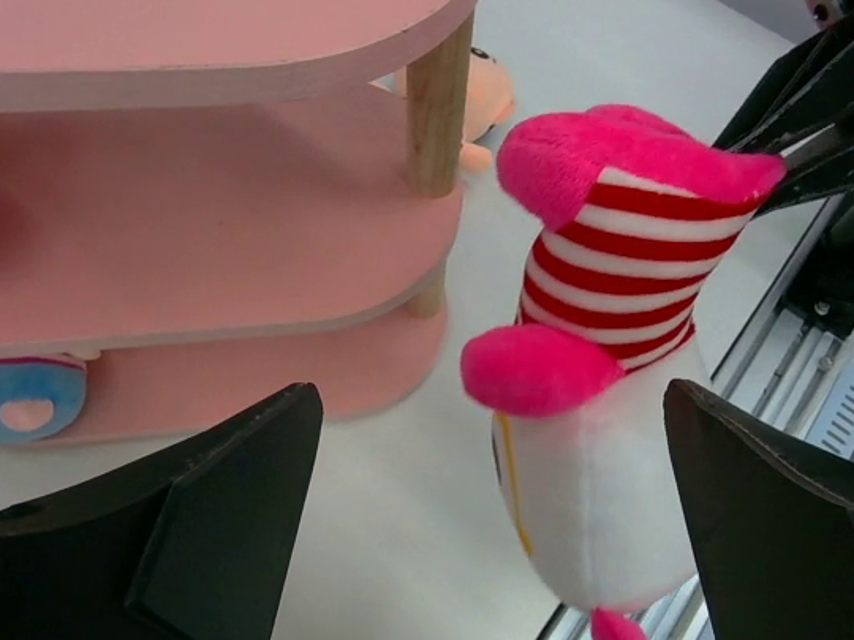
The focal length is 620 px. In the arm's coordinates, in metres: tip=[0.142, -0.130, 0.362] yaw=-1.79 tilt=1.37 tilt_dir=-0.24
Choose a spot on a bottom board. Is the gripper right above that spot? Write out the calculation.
Bottom board: pixel (184, 387)
Spot straight below the gripper: (454, 567)
Offset right in the picture ≈ -0.213 m
Offset up in the picture ≈ 0.123 m
Picture right, in the arm's axes = (cos(yaw), sin(yaw)) = (cos(-1.79), sin(-1.79)) = (-0.217, -0.976)
Picture up, in the arm's axes = (-sin(yaw), cos(yaw)) = (0.976, -0.217)
Move = offset right * picture right + offset up * picture up = -0.213 * (-0.217, -0.976) + 0.123 * (0.976, -0.217) = (0.166, 0.181) m
Goal = tip + move = (0.142, -0.130) + (0.166, 0.181) = (0.308, 0.051) m
Length of the move = sqrt(0.166^2 + 0.181^2) = 0.246 m
Lined up (within 0.02 m)? 0.246 >= 0.02, so no
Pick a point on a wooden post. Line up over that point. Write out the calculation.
Wooden post: pixel (437, 76)
Spot straight below the gripper: (454, 567)
Offset right in the picture ≈ -0.021 m
Offset up in the picture ≈ 0.185 m
Picture right, in the arm's axes = (cos(yaw), sin(yaw)) = (cos(-1.79), sin(-1.79)) = (-0.217, -0.976)
Picture up, in the arm's axes = (-sin(yaw), cos(yaw)) = (0.976, -0.217)
Move = offset right * picture right + offset up * picture up = -0.021 * (-0.217, -0.976) + 0.185 * (0.976, -0.217) = (0.185, -0.020) m
Goal = tip + move = (0.142, -0.130) + (0.185, -0.020) = (0.327, -0.150) m
Length of the move = sqrt(0.185^2 + (-0.020)^2) = 0.186 m
Lined up before the move (within 0.02 m)? 0.186 >= 0.02, so no
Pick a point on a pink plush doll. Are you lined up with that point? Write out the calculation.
Pink plush doll: pixel (641, 206)
Spot straight below the gripper: (454, 567)
Offset right in the picture ≈ 0.040 m
Offset up in the picture ≈ 0.052 m
Picture right, in the arm's axes = (cos(yaw), sin(yaw)) = (cos(-1.79), sin(-1.79)) = (-0.217, -0.976)
Picture up, in the arm's axes = (-sin(yaw), cos(yaw)) = (0.976, -0.217)
Move = offset right * picture right + offset up * picture up = 0.040 * (-0.217, -0.976) + 0.052 * (0.976, -0.217) = (0.042, -0.050) m
Goal = tip + move = (0.142, -0.130) + (0.042, -0.050) = (0.184, -0.180) m
Length of the move = sqrt(0.042^2 + (-0.050)^2) = 0.065 m
Lined up (within 0.02 m)? 0.065 >= 0.02, so no
